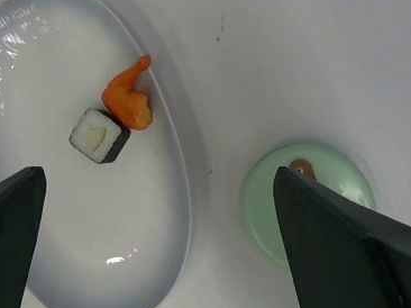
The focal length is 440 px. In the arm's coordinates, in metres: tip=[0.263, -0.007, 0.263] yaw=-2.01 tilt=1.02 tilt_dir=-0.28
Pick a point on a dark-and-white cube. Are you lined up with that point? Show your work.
Dark-and-white cube: at (99, 135)
Where the gripper would land if lowered straight down: (232, 176)
Error right in the image: about -0.114 m
Error up in the image: about 0.037 m
Image right, in the arm's axes = (cos(yaw), sin(yaw)) = (cos(-2.01), sin(-2.01)) = (-0.425, -0.905)
Image up, in the arm's axes = (-sin(yaw), cos(yaw)) = (0.905, -0.425)
Move = error right * image right + error up * image up = -0.114 * (-0.425, -0.905) + 0.037 * (0.905, -0.425) = (0.082, 0.087) m
Goal = tip + move = (0.263, -0.007) + (0.082, 0.087) = (0.345, 0.080) m
Distance to move = sqrt(0.082^2 + 0.087^2) = 0.120 m
Lined up (within 0.02 m)? 0.120 >= 0.02, so no
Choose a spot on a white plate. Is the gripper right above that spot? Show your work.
White plate: at (24, 60)
Where the gripper would land if lowered straight down: (232, 176)
Error right in the image: about -0.200 m
Error up in the image: about 0.116 m
Image right, in the arm's axes = (cos(yaw), sin(yaw)) = (cos(-2.01), sin(-2.01)) = (-0.425, -0.905)
Image up, in the arm's axes = (-sin(yaw), cos(yaw)) = (0.905, -0.425)
Move = error right * image right + error up * image up = -0.200 * (-0.425, -0.905) + 0.116 * (0.905, -0.425) = (0.190, 0.132) m
Goal = tip + move = (0.263, -0.007) + (0.190, 0.132) = (0.453, 0.125) m
Distance to move = sqrt(0.190^2 + 0.132^2) = 0.231 m
Lined up (within 0.02 m)? 0.231 >= 0.02, so no
